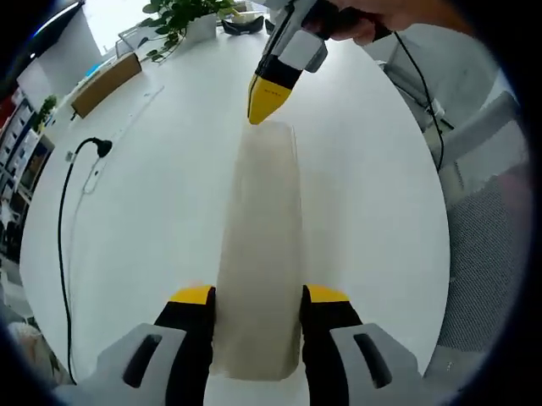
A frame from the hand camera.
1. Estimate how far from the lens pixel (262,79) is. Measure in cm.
Somewhere near 10.8 centimetres.
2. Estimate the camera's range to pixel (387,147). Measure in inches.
Somewhere near 8.2 inches.
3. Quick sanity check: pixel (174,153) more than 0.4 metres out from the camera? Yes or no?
no
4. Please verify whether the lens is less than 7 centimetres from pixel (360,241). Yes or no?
no
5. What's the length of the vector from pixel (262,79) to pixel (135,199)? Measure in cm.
Close to 19.9 centimetres.
